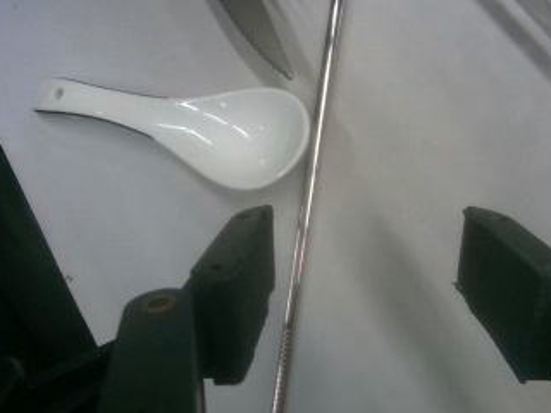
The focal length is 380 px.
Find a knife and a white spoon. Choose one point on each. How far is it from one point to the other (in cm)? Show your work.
Knife: pixel (248, 23), depth ≈ 15.3 cm
White spoon: pixel (236, 133), depth ≈ 14.8 cm
Offset in the image plane ≈ 4.7 cm
Depth offset = 15.3 − 14.8 = 0.5 cm
Distance = √(offset in the image plane² + depth offset²) = √(4.7² + 0.5²) = 4.7 cm
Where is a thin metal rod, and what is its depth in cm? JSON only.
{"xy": [317, 121], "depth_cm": 15.9}
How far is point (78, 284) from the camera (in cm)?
15.5
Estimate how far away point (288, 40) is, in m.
0.167
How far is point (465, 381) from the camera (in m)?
0.137
